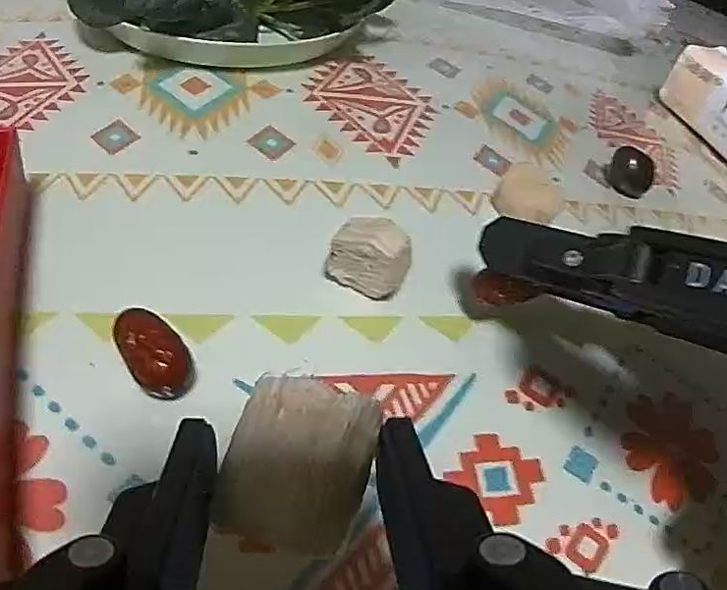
Say which is more distant from the camera: pixel (132, 462) or pixel (429, 212). Tell me briefly. Answer: Comparing pixel (429, 212) and pixel (132, 462), the more distant object is pixel (429, 212).
Of pixel (491, 170) and pixel (673, 89), which sits deeper in the scene? Tell me briefly. Answer: Seen from the camera, of pixel (491, 170) and pixel (673, 89) the further one is pixel (673, 89).
Determine whether pixel (447, 87) is located at a distance greater than 60cm from the camera. Answer yes or no. Answer: no
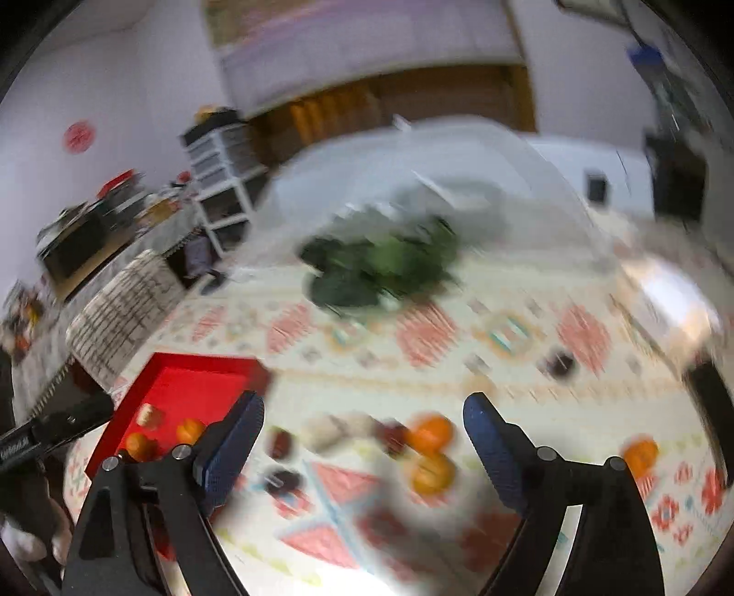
Say which is more distant from the camera: pixel (383, 355) or pixel (280, 104). Tell me briefly. Answer: Comparing pixel (280, 104) and pixel (383, 355), the more distant object is pixel (280, 104).
Of pixel (499, 99) and pixel (195, 413), which sits deeper in the scene? Tell me briefly. Answer: Seen from the camera, of pixel (499, 99) and pixel (195, 413) the further one is pixel (499, 99).
Determine whether pixel (244, 316) is located at a distance greater than 34cm from the camera. Answer yes or no. Answer: yes
